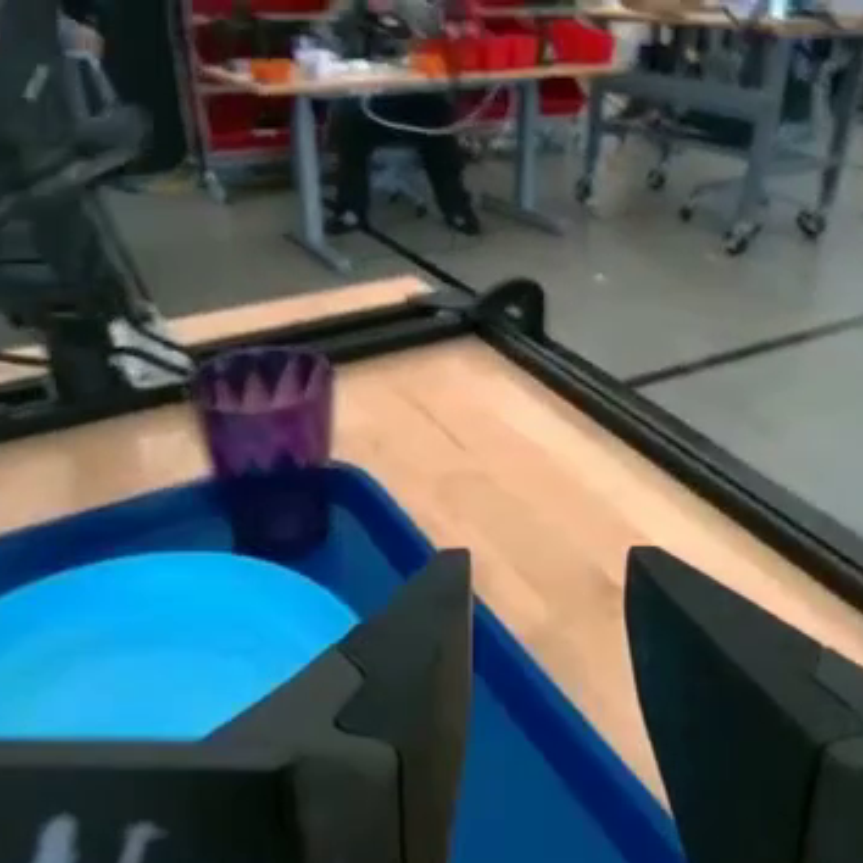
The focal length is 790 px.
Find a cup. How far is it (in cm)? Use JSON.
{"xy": [266, 496], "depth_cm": 46.7}
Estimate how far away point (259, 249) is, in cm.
351.6
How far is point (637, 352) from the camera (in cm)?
270.2
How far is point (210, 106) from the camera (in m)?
3.807
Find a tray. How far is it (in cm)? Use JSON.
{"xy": [559, 815], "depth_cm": 35.6}
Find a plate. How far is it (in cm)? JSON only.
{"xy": [137, 647], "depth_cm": 43.0}
